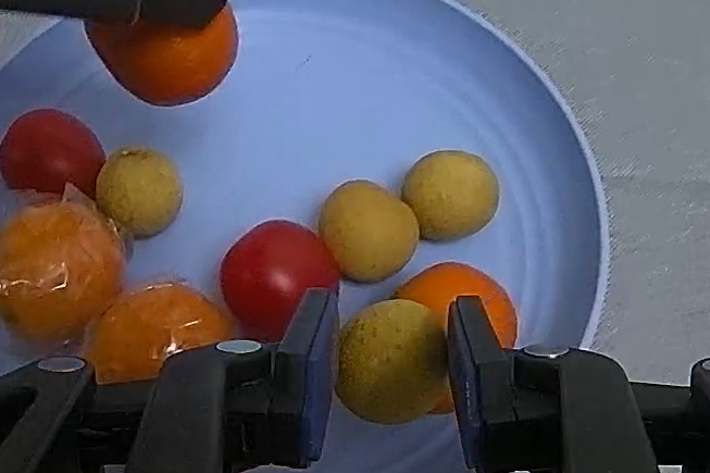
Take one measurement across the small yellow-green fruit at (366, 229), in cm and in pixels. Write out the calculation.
Actual span ≈ 2.5 cm
Edge pixels: (330, 251), (408, 205)
Span in the image = √((408 − 330)² + (251 − 205)²) = 91 px
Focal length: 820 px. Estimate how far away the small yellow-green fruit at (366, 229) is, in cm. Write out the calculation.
Depth = focal length × actual span ÷ span in the image = 820 × 2.5 ÷ 91 = 22.5 cm
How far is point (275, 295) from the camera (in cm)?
20.4
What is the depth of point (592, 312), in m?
0.204
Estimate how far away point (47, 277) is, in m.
0.193
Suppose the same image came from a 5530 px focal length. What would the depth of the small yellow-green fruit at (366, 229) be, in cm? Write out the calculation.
Depth = focal length × actual span ÷ span in the image = 5530 × 2.5 ÷ 91 = 151.9 cm
